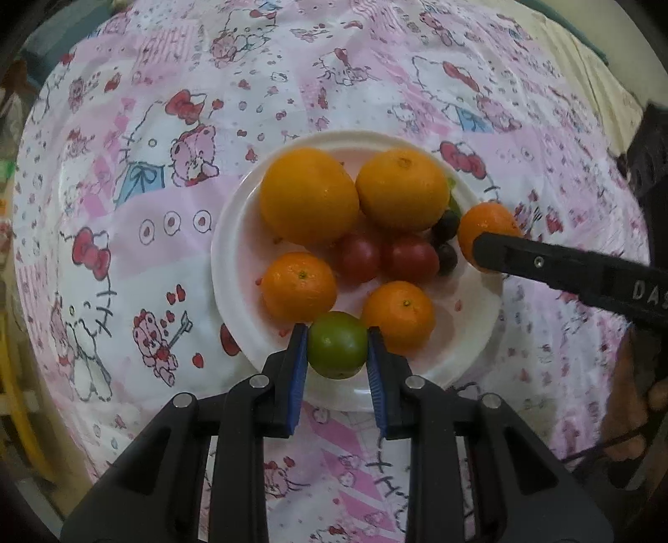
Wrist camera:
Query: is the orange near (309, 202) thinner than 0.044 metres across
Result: no
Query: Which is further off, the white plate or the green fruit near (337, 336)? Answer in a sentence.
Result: The white plate is further.
